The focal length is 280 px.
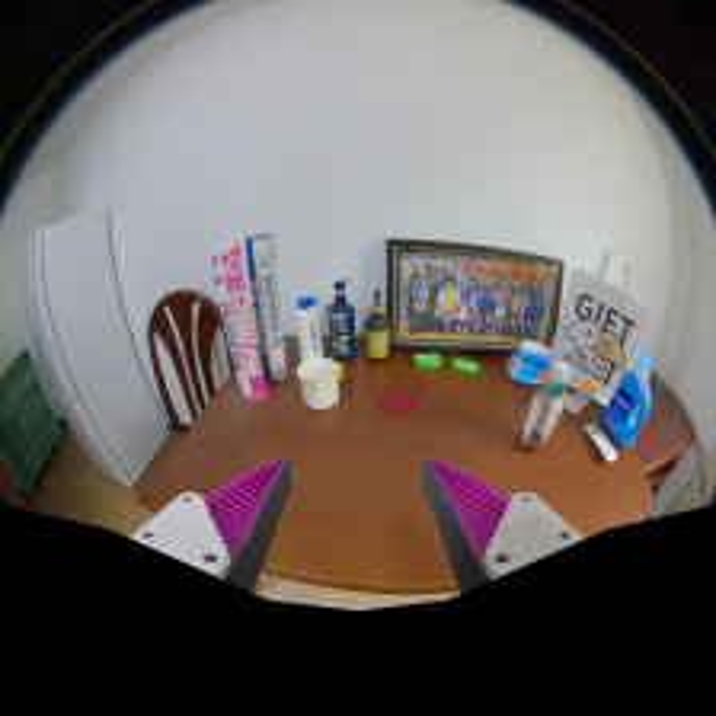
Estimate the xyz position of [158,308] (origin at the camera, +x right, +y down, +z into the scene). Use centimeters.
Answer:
(-73.6, -17.5, 81.1)

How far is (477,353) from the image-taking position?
857 mm

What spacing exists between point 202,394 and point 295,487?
73.8 cm

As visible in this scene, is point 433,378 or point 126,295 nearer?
point 433,378

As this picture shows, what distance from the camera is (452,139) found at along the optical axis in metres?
0.621

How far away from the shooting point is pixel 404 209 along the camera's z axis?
2.489ft

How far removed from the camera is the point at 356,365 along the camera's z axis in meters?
0.808

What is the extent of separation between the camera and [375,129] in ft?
2.075

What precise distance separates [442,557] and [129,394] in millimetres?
1589

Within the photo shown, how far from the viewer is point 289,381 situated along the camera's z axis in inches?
29.38

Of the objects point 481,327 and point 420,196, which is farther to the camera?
point 481,327

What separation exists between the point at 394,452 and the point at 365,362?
34.3cm

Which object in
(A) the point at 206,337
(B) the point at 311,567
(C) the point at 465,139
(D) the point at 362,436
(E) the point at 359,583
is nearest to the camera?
(E) the point at 359,583

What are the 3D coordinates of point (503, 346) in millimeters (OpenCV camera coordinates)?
(473, -32, 835)

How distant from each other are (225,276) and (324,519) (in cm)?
49.4

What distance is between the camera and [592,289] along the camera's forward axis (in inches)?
21.74

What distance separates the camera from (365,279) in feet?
2.874

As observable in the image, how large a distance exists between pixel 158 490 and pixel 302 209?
33.75 inches

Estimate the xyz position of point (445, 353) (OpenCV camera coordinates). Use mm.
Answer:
(275, -10, 864)

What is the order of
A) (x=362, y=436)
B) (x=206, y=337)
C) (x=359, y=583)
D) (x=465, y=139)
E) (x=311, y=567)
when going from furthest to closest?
(x=206, y=337) > (x=465, y=139) > (x=362, y=436) > (x=311, y=567) > (x=359, y=583)

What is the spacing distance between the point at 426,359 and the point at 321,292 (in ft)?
1.334

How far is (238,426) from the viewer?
0.590 meters

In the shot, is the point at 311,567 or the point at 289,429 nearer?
the point at 311,567
